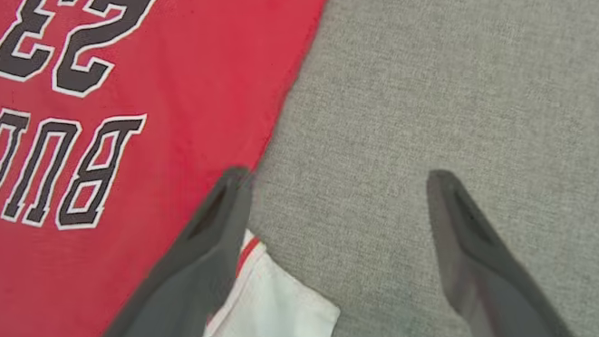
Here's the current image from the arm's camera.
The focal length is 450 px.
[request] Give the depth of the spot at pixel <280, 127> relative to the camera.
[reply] 23.8 cm
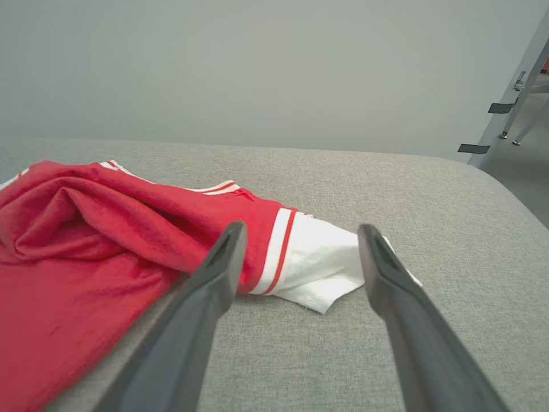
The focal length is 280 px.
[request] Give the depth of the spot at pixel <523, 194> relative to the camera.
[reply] 96.2 cm
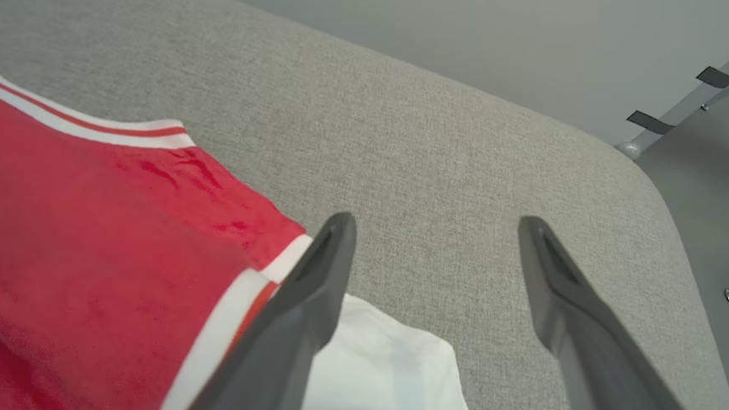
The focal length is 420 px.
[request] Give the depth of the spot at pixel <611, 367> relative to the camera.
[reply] 6.2 cm
